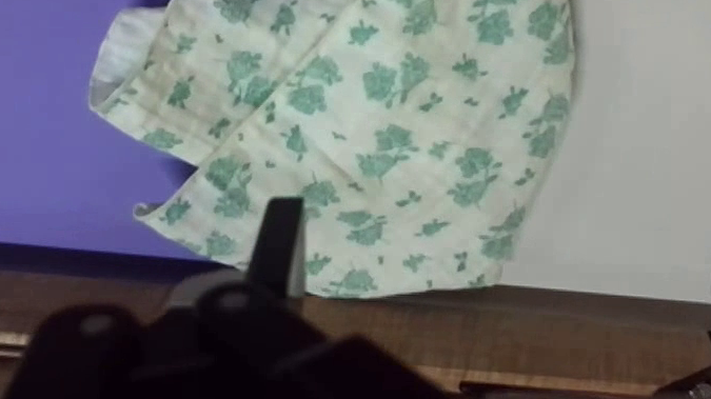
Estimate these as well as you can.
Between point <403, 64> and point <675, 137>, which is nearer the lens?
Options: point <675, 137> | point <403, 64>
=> point <403, 64>
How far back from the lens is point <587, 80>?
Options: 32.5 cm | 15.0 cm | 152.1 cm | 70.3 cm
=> 32.5 cm
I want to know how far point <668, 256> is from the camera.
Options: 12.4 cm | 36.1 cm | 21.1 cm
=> 36.1 cm
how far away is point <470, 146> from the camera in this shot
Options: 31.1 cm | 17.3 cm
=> 31.1 cm
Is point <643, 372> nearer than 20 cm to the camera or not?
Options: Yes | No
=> No
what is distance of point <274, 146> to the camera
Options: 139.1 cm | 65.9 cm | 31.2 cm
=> 31.2 cm
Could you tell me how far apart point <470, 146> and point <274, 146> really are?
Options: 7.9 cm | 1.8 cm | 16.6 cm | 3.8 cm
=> 7.9 cm
